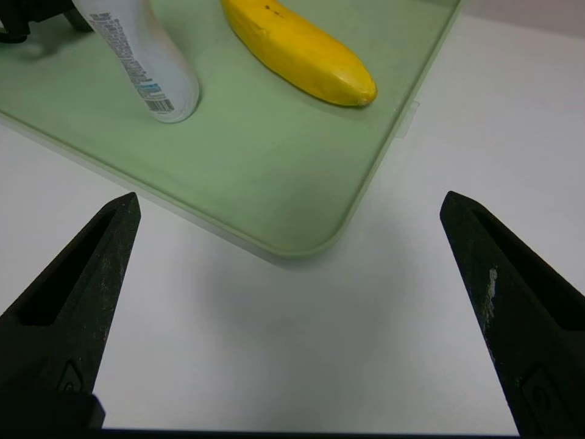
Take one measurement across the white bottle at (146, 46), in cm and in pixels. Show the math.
Physical size: about 3.5 cm
Endpoints: (121, 65), (166, 32)
Apparent size = sqrt((166 - 121)^2 + (65 - 32)^2) = 56 px
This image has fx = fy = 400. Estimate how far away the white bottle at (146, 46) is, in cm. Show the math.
Distance from the camera = focal length * physical size / apparent size = 400 * 3.5 / 56 = 25.0 cm
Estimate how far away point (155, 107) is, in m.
0.280
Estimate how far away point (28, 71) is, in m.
0.355
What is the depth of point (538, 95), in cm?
24.8
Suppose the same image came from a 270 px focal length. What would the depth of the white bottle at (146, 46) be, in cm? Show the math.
Distance from the camera = focal length * physical size / apparent size = 270 * 3.5 / 56 = 16.9 cm
